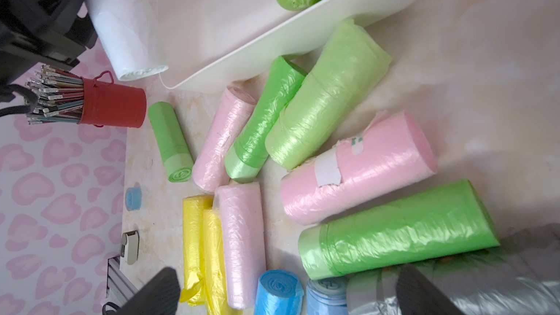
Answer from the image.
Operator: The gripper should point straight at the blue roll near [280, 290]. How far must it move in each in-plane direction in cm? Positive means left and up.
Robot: 0.4, -16.2
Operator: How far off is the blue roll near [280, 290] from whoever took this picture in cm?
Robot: 26.2
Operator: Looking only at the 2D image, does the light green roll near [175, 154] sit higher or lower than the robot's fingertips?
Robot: higher
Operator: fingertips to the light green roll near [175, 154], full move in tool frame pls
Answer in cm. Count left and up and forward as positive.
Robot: 18.1, -11.3, 29.2
